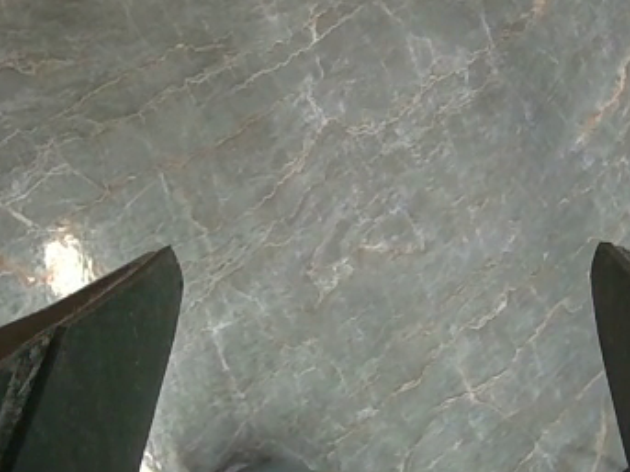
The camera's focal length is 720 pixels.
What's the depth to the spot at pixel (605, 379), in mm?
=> 539 millimeters
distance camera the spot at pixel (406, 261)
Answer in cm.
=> 41.9 centimeters
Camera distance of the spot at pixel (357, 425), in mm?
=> 404 millimeters
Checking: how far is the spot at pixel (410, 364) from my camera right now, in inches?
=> 16.7 inches
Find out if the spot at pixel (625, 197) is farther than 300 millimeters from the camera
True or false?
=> true
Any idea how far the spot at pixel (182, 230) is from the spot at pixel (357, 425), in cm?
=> 15.0 centimeters
